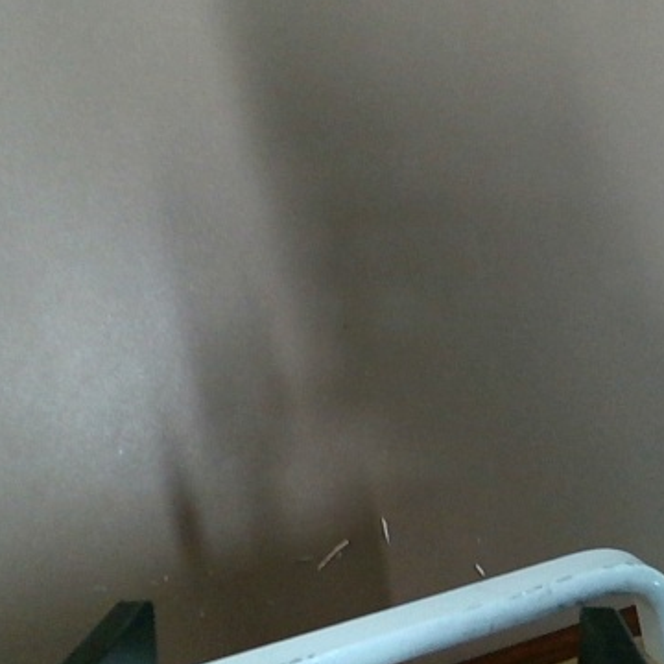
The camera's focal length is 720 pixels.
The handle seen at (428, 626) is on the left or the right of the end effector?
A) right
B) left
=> A
